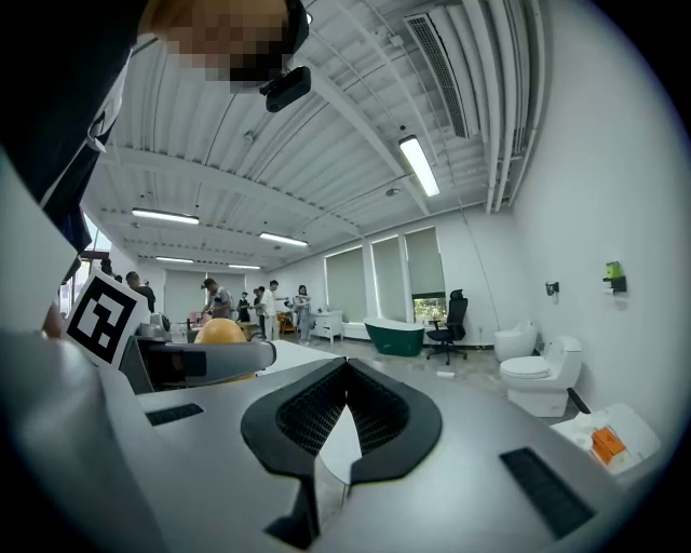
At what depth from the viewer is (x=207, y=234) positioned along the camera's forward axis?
118.52 inches

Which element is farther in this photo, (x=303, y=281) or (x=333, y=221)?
(x=303, y=281)

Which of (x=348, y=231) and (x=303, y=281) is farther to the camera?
(x=303, y=281)

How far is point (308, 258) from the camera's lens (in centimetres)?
543.0

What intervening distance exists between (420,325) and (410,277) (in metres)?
1.081

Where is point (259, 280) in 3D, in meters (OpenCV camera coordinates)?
(-3.788, 0.093, 6.649)

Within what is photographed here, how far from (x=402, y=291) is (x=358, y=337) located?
1618 millimetres

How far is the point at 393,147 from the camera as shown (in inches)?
63.04

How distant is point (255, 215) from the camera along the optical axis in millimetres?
2830

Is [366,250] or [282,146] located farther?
[366,250]

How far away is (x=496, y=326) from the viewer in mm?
2192

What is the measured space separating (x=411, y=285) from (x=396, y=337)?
1231 mm

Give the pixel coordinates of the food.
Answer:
(221, 332)

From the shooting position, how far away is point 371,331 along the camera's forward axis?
120.50 inches

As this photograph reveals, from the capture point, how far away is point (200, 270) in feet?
14.948

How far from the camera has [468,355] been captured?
2.205m

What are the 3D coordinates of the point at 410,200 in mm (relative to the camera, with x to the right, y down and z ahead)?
(1194, -1445, 2750)

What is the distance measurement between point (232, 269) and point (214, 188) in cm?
445.8
